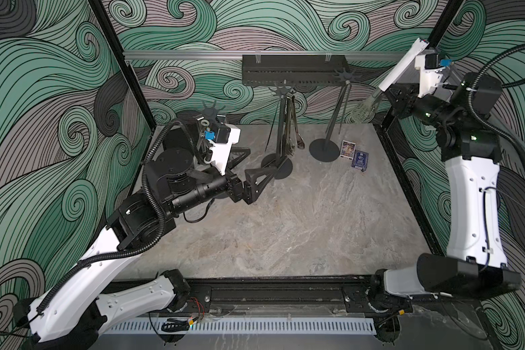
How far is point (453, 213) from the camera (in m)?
0.442
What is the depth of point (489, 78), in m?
0.454
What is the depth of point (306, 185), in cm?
101.8
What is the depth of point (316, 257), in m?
0.836
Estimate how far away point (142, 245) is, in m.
0.395
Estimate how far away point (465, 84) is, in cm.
45.6
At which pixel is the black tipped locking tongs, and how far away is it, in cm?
(290, 100), 75.0 cm
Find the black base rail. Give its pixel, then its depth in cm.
(359, 292), 75.9 cm
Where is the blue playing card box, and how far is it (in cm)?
(359, 160), 107.7 cm
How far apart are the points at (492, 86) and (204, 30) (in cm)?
85.2
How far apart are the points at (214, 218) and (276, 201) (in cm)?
25.2
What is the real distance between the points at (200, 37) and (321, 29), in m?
0.462
